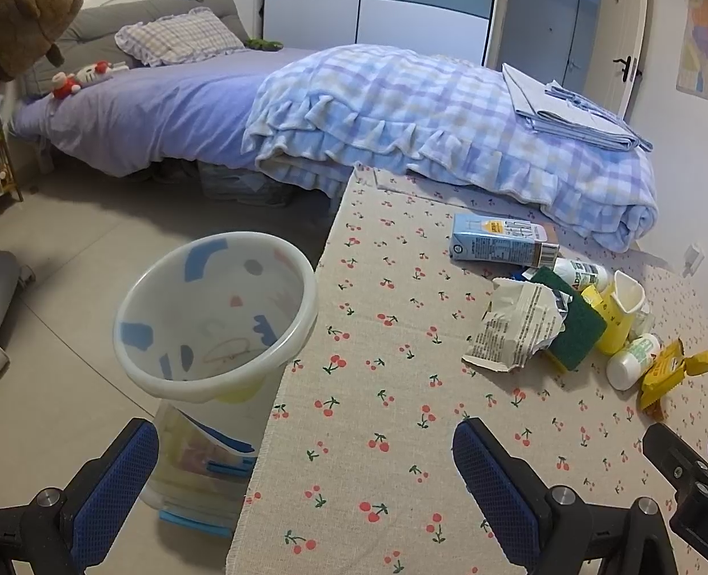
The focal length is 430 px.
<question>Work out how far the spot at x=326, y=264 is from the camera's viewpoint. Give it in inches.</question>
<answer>Roughly 13.3 inches.</answer>
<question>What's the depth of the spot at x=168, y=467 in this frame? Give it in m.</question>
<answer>About 0.330 meters from the camera.</answer>
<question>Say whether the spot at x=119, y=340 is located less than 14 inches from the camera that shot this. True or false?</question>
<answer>true</answer>
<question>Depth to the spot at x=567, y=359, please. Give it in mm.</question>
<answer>The camera is 266 millimeters from the spot at x=567, y=359.</answer>
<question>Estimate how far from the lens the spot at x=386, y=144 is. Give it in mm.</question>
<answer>Roughly 499 millimeters from the viewpoint.</answer>
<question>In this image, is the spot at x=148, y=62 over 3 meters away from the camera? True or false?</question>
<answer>false</answer>
